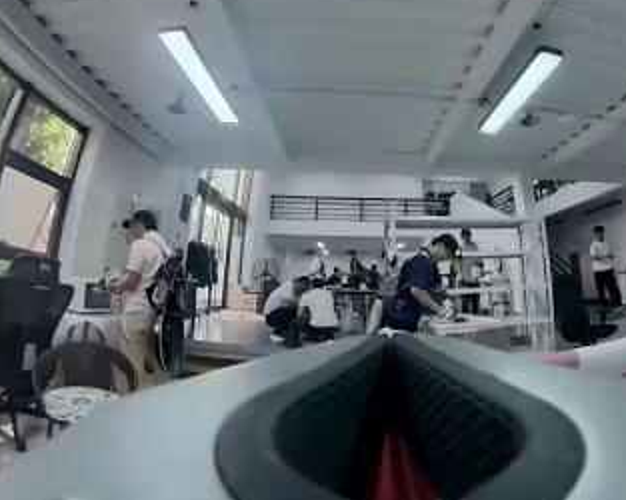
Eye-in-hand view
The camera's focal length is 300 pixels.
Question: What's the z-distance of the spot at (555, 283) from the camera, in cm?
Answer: about 305.6 cm

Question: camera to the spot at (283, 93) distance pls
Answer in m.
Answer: about 2.782 m

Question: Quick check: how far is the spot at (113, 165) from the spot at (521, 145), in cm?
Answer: about 522.4 cm

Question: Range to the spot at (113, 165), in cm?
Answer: about 334.6 cm

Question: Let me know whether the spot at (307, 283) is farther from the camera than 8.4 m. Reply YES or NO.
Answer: NO

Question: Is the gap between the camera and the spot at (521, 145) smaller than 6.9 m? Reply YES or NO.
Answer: YES

